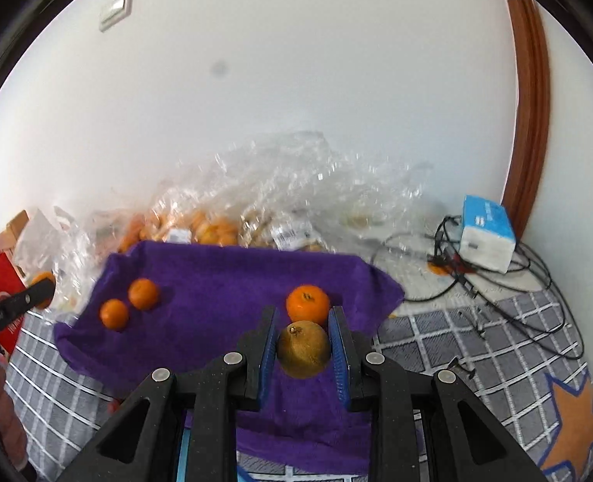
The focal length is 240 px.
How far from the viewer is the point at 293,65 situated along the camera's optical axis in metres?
0.29

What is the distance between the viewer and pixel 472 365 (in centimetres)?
15.3

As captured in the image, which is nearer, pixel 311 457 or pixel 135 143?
pixel 311 457

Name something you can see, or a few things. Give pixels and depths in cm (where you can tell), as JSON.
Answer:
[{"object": "tangerine", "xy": [308, 304], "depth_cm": 21.1}, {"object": "red box", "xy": [5, 277]}, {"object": "brownish-yellow round fruit", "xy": [304, 349], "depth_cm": 10.0}, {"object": "blue-white box", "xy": [487, 231], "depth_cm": 25.2}]

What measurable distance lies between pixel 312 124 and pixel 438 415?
38.2 centimetres

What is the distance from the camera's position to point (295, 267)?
0.28 meters

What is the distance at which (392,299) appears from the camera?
0.24 meters

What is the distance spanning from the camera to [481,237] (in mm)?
259

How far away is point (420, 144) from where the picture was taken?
1.132 feet

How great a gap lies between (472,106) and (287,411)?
0.52 meters

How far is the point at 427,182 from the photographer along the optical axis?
0.38 meters

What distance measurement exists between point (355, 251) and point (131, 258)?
0.32 metres

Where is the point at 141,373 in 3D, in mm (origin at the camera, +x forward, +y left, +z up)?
(177, 160, -132)

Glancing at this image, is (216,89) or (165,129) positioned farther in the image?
(165,129)

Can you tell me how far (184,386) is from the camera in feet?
0.20

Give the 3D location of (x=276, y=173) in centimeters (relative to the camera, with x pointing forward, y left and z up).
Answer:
(35.4, 3.0, 10.3)

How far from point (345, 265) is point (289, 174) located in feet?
0.55
